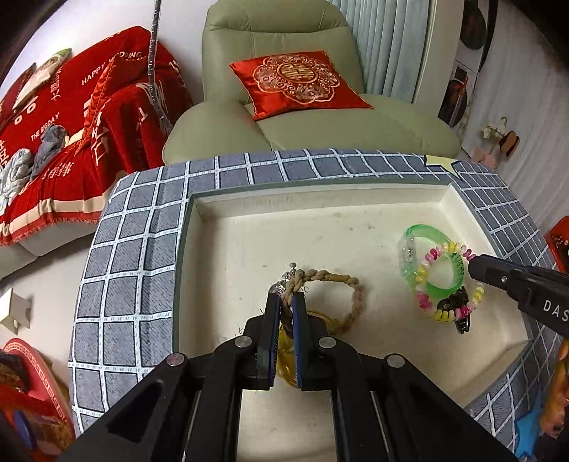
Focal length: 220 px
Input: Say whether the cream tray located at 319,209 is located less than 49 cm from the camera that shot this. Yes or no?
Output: yes
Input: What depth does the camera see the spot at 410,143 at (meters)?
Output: It's roughly 0.529 m from the lens.
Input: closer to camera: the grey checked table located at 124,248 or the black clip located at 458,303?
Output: It's the black clip.
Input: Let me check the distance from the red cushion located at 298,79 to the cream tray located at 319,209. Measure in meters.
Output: That's roughly 0.650 m.
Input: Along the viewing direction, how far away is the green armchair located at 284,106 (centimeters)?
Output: The depth is 58.2 cm.
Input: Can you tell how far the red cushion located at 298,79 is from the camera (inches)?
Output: Roughly 23.4 in from the viewpoint.
